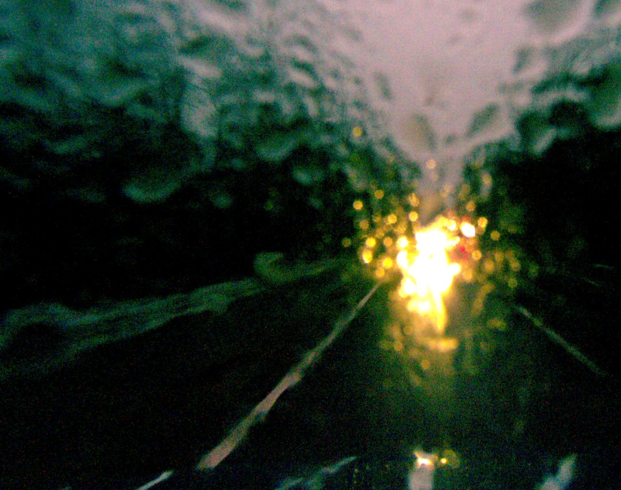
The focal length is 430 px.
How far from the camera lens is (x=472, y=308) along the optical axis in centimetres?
897

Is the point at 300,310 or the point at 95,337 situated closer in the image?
the point at 95,337

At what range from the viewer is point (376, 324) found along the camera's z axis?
8.09 meters

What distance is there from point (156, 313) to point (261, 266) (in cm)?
1132

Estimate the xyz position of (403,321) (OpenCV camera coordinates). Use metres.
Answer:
(1.77, 1.47, 8.17)

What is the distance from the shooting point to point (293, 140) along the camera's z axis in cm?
3238

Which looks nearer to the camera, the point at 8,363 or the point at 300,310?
the point at 8,363

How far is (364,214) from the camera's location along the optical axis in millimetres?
58431

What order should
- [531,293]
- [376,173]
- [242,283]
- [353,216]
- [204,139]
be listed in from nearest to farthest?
[531,293] < [242,283] < [204,139] < [353,216] < [376,173]

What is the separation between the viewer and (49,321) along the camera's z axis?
1195 cm

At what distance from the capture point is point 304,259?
1216 inches

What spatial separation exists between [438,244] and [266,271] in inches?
733

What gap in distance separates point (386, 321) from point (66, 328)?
6589mm

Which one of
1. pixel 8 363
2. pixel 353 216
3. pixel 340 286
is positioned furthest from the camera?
pixel 353 216

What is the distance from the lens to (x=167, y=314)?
1173cm

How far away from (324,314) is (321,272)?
39.4ft

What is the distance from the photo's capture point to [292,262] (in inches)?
1161

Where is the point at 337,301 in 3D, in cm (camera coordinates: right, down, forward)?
(76, 150, 1180)

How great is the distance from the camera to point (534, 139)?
5469 cm

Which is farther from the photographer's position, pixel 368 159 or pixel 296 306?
pixel 368 159

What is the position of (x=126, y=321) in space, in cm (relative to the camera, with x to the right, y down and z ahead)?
(-383, 167, 1093)

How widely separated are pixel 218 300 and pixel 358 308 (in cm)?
517

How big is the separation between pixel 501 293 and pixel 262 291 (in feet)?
26.7
